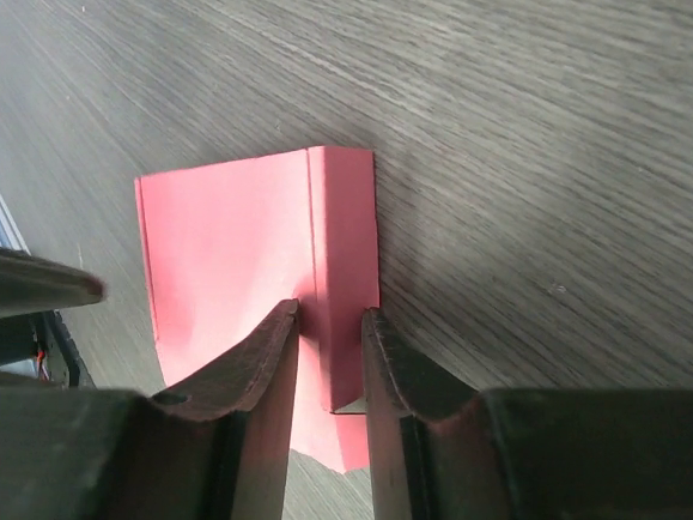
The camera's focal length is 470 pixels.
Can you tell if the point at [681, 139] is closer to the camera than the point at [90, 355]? yes
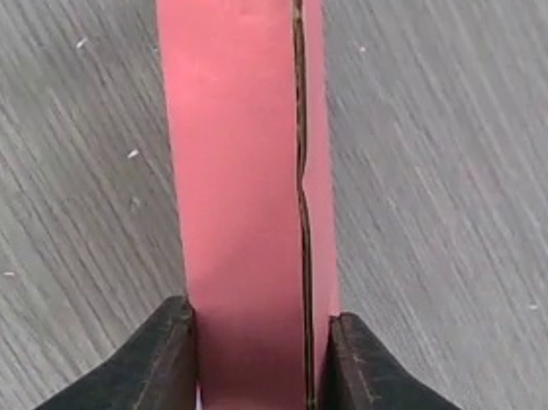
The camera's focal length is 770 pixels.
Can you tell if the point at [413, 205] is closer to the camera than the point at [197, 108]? no
